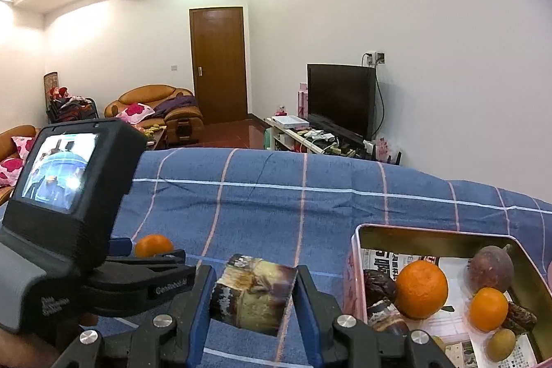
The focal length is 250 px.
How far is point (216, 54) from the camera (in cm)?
360.3
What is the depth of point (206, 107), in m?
3.992
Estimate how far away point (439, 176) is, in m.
1.027
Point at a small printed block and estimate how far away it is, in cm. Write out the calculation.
Location: (253, 300)
Edge pixels: (216, 283), (287, 304)
Apparent size = sqrt((287 - 216)^2 + (304 - 283)^2) = 74 px
True size ≈ 2.9 cm
Distance from the camera = focal length * true size / apparent size = 250 * 2.9 / 74 = 9.8 cm
